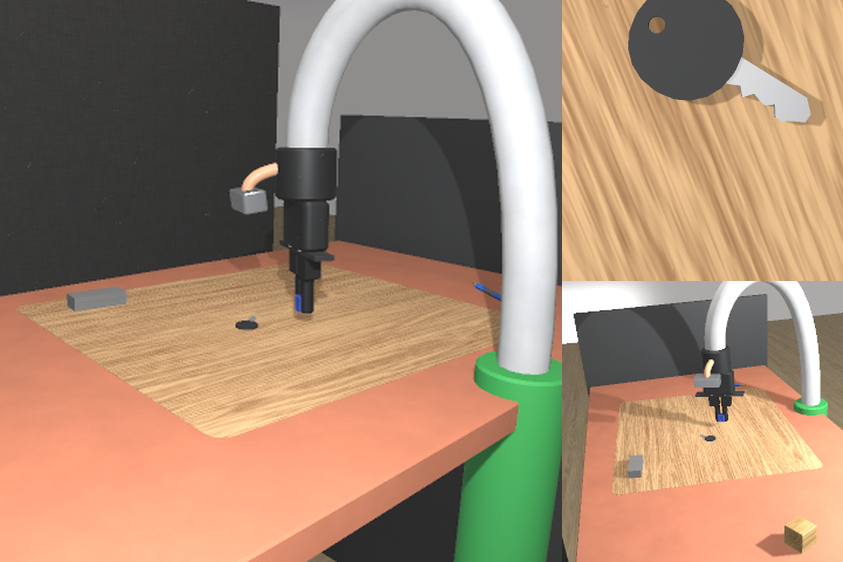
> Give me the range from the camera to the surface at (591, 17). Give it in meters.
0.134
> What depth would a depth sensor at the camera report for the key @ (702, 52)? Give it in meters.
0.134
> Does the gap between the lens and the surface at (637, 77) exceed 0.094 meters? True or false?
true
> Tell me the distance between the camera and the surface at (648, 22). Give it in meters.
0.132
